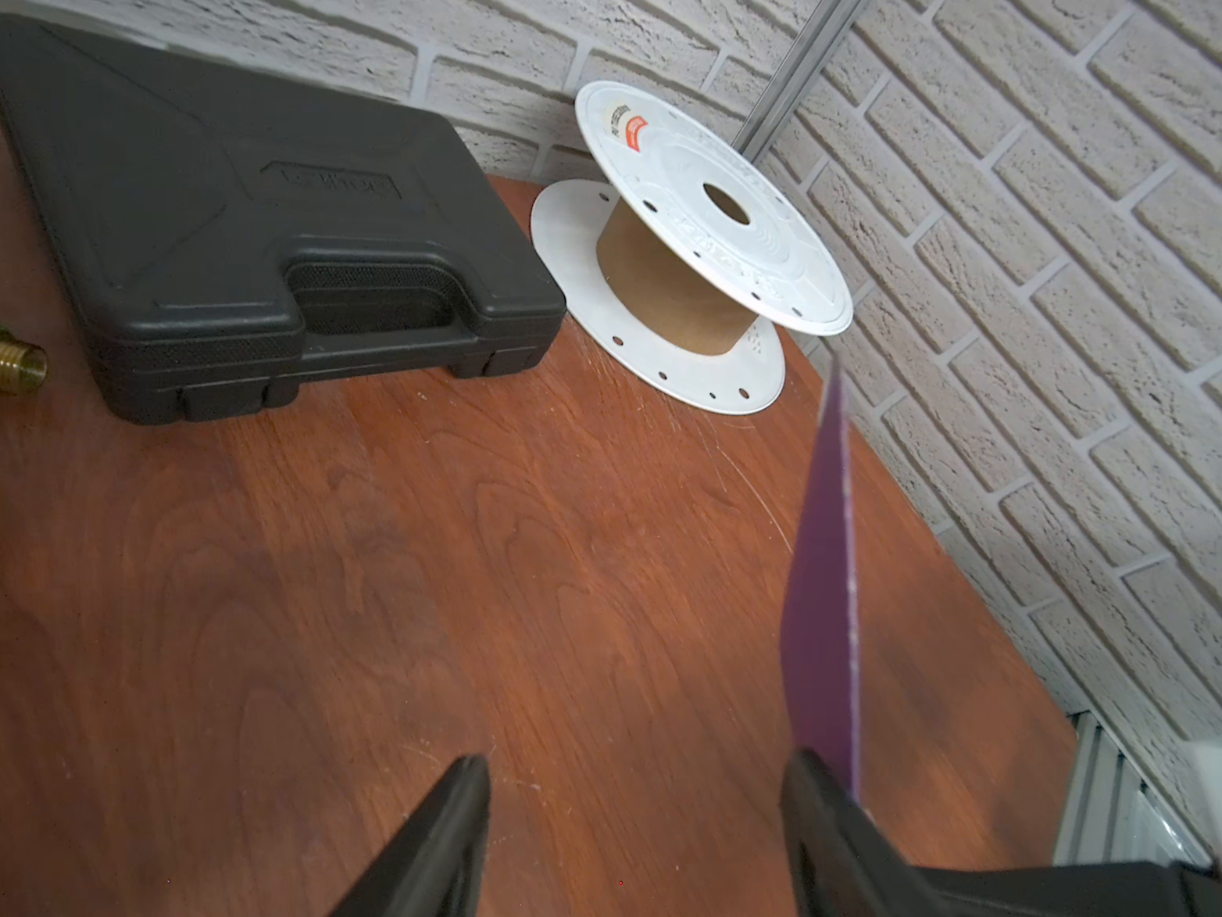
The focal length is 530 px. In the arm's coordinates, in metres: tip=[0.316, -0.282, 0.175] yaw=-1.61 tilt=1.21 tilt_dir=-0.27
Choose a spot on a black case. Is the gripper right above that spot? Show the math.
Black case: pixel (226, 231)
Spot straight below the gripper: (417, 852)
Gap right in the image: about -0.151 m
Gap up in the image: about 0.207 m
Image right, in the arm's axes = (cos(yaw), sin(yaw)) = (cos(-1.61), sin(-1.61)) = (-0.039, -0.999)
Image up, in the arm's axes = (-sin(yaw), cos(yaw)) = (0.999, -0.039)
Move = gap right * image right + gap up * image up = -0.151 * (-0.039, -0.999) + 0.207 * (0.999, -0.039) = (0.213, 0.143) m
Goal = tip + move = (0.316, -0.282) + (0.213, 0.143) = (0.529, -0.139) m
Distance to move = sqrt(0.213^2 + 0.143^2) = 0.257 m
Lined up (within 0.02 m)? 0.257 >= 0.02, so no
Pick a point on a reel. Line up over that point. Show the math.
Reel: pixel (670, 191)
Spot straight below the gripper: (417, 852)
Gap right in the image: about 0.068 m
Gap up in the image: about 0.400 m
Image right, in the arm's axes = (cos(yaw), sin(yaw)) = (cos(-1.61), sin(-1.61)) = (-0.039, -0.999)
Image up, in the arm's axes = (-sin(yaw), cos(yaw)) = (0.999, -0.039)
Move = gap right * image right + gap up * image up = 0.068 * (-0.039, -0.999) + 0.400 * (0.999, -0.039) = (0.397, -0.084) m
Goal = tip + move = (0.316, -0.282) + (0.397, -0.084) = (0.713, -0.366) m
Distance to move = sqrt(0.397^2 + (-0.084)^2) = 0.406 m
Lined up to begin with (within 0.02 m)? 0.406 >= 0.02, so no
